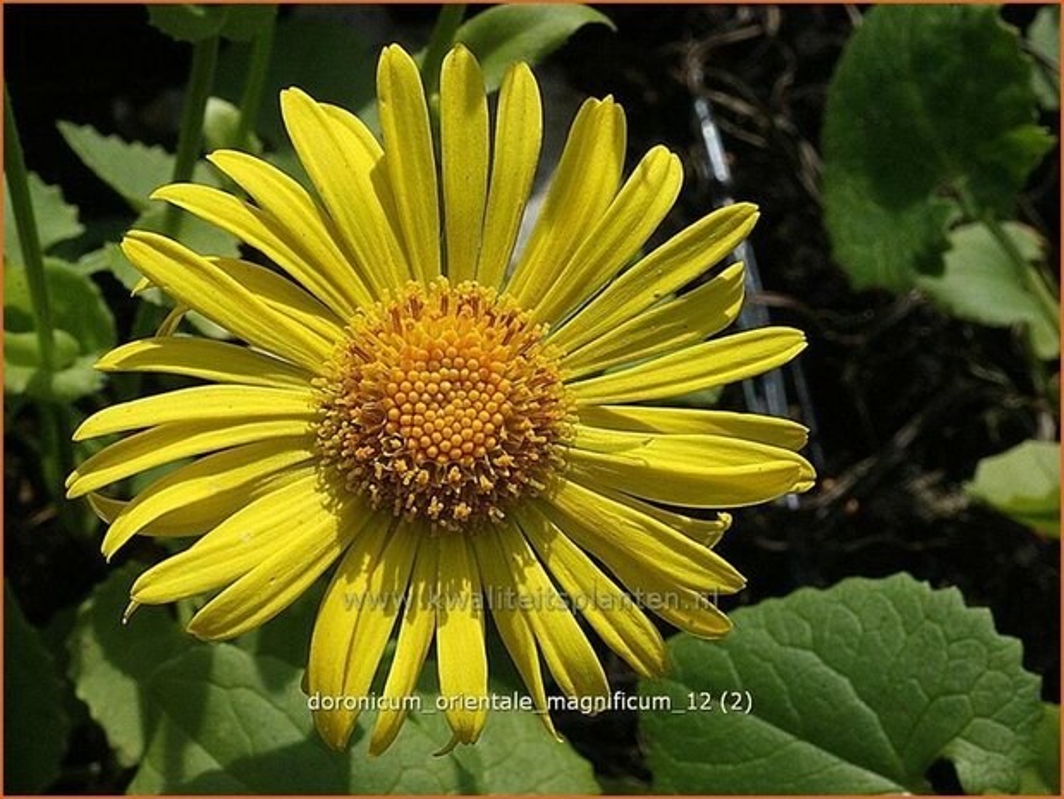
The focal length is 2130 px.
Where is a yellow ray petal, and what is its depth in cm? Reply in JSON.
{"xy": [172, 447], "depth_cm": 15.4}
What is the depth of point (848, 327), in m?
0.235
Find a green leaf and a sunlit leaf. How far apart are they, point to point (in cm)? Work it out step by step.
Green leaf: at (287, 755), depth ~ 17.2 cm
Sunlit leaf: at (846, 698), depth ~ 18.3 cm
Gap in the image plane ~ 4.7 cm
Depth gap = 18.3 - 17.2 = 1.1 cm
Total distance = sqrt(gap in the image plane**2 + depth gap**2) = sqrt(4.7**2 + 1.1**2) = 4.8 cm
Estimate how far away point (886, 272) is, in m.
0.212
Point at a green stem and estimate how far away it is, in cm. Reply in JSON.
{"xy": [191, 122], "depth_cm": 17.8}
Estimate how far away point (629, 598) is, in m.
0.163
